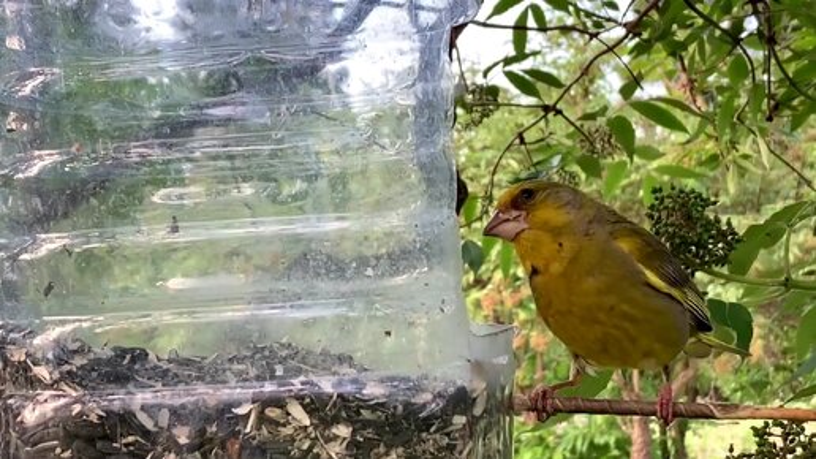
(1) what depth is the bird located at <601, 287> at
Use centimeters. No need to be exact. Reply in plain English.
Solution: From where the picture was taken, the bird located at <601, 287> is about 80 centimetres away.
